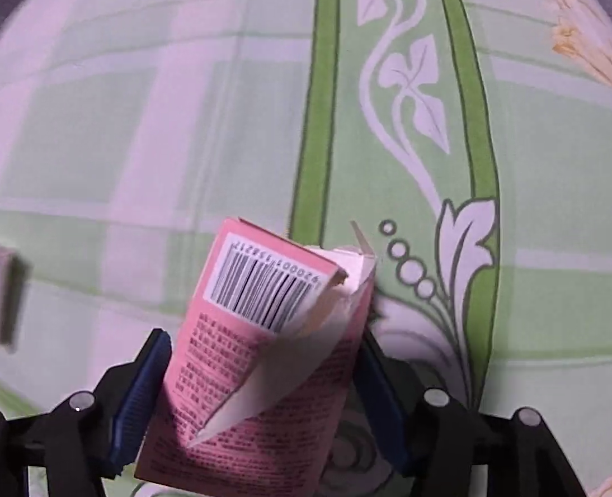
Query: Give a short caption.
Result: Gripper around a torn pink box
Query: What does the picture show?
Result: A black two-fingered gripper is positioned around a torn pink cardboard box with a barcode, on a green and white patterned cloth.
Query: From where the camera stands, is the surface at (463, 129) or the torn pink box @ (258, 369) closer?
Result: the torn pink box @ (258, 369)
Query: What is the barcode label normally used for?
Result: Scanning to identify a product
